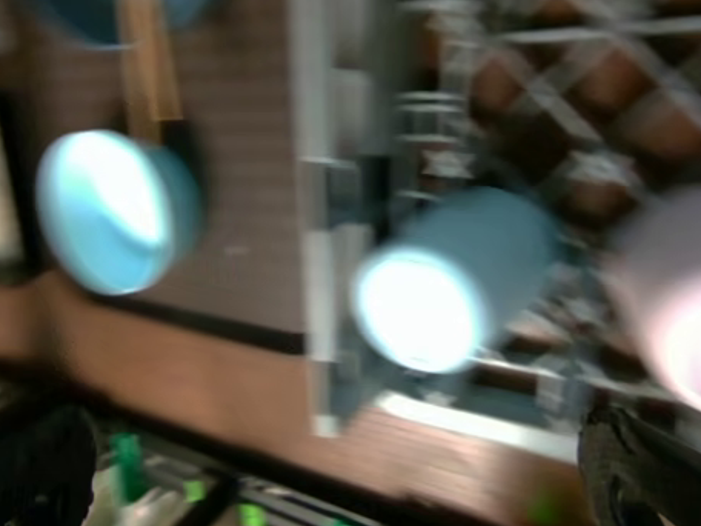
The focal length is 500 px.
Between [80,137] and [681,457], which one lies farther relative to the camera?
[80,137]

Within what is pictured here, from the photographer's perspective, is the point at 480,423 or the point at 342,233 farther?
the point at 480,423

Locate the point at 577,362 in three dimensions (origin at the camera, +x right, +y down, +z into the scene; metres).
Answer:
(0.122, 0.053, 0.274)

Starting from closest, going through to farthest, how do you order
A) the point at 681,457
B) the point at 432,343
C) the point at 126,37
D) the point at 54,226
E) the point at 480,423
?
the point at 681,457 → the point at 432,343 → the point at 480,423 → the point at 126,37 → the point at 54,226

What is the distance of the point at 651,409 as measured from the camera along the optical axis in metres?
0.277

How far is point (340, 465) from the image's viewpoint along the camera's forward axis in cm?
39.1

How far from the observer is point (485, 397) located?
12.01 inches

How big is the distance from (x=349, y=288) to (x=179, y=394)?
0.284 metres

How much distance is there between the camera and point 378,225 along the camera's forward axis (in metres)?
0.270

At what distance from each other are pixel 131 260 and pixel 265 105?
17.3cm

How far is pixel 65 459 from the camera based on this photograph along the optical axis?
0.089 meters

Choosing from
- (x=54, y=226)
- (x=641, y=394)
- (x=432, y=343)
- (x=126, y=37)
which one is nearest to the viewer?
(x=432, y=343)

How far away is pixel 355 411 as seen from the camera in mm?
265

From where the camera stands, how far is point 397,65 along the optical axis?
25.6 centimetres

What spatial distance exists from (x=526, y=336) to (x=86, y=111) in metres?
0.375

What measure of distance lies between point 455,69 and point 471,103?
20mm

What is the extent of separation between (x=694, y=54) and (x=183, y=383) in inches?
16.76

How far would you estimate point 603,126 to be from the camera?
0.251 m

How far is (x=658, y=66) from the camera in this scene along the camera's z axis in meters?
0.231

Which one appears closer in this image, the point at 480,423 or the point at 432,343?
the point at 432,343

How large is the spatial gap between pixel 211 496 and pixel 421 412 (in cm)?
22.6

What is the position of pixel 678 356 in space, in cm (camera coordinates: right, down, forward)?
(10.7, 3.0, 16.6)

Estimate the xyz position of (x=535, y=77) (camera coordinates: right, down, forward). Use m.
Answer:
(0.093, -0.093, 0.254)
